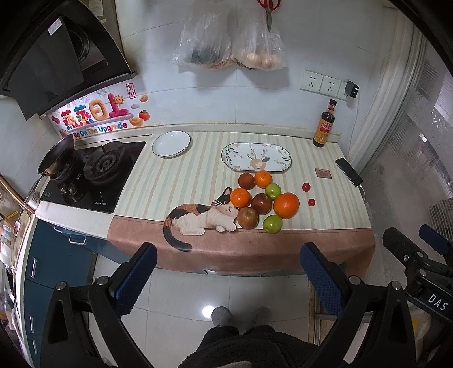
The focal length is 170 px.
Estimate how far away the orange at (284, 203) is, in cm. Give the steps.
Real size ≈ 7.6 cm
Endpoints: (276, 197), (296, 212)
Size in the image = √((296 - 276)² + (212 - 197)²) = 25 px
Depth = focal length · real size / size in the image = 170 · 7.6 / 25 = 51.7 cm
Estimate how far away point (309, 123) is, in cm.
71.6
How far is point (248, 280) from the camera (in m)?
1.105
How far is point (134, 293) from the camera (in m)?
0.075
